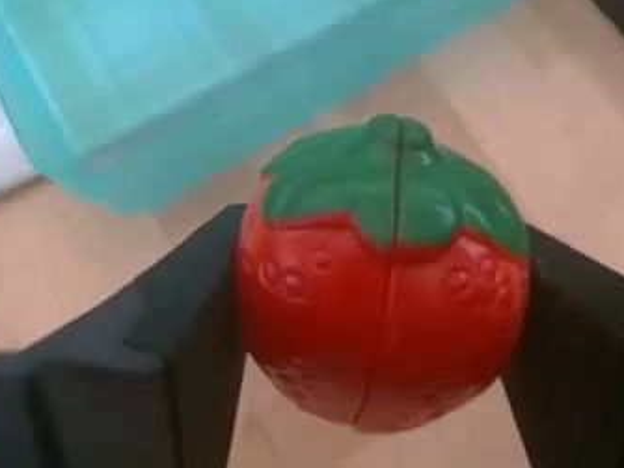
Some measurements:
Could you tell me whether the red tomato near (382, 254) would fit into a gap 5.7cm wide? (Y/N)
Y.
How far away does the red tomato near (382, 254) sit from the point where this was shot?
7.5cm.
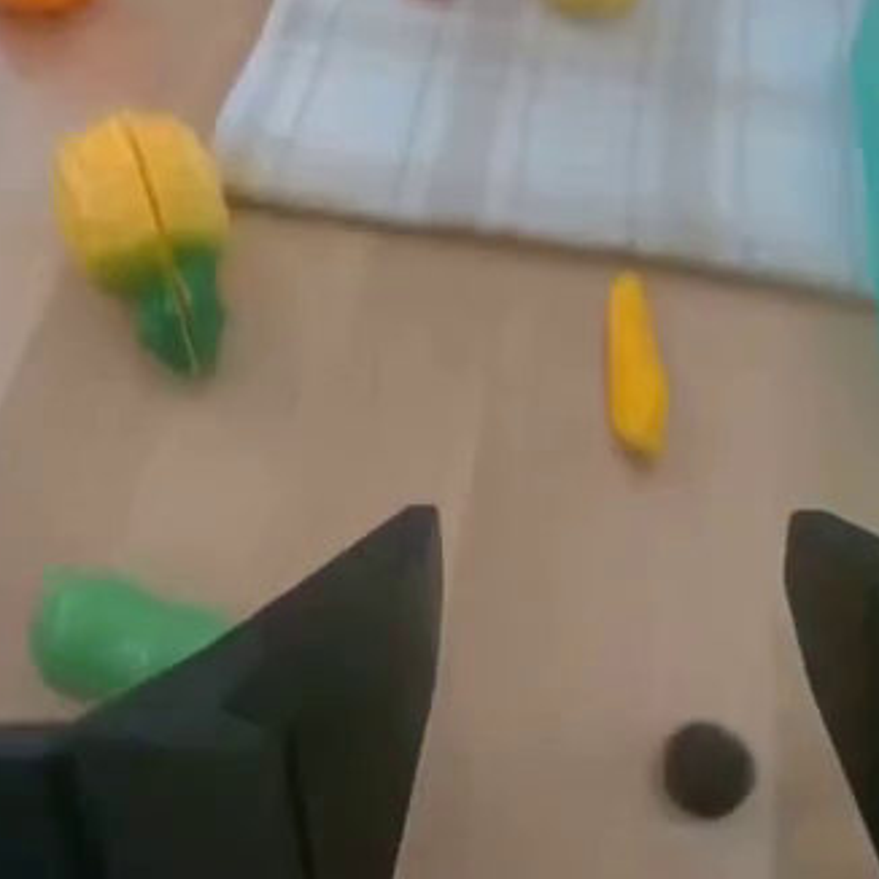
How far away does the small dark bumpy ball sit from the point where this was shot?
23.2cm.
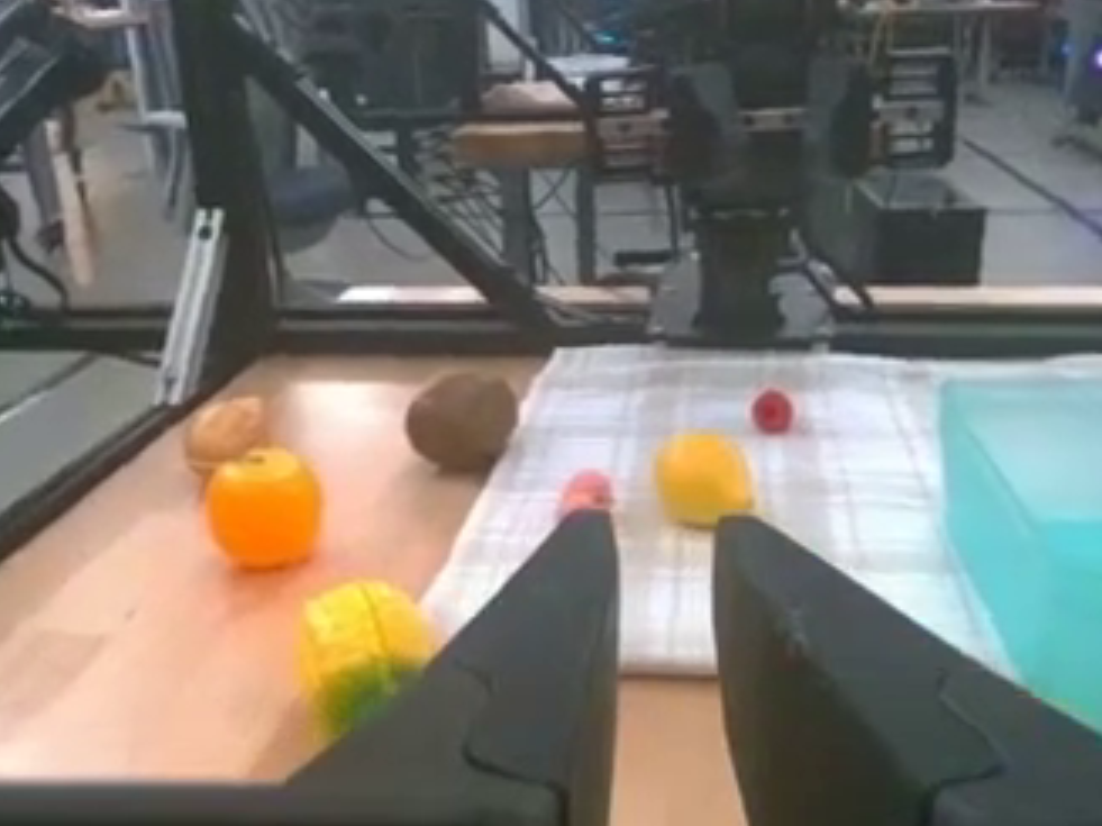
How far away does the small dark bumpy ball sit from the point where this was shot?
58.7cm.
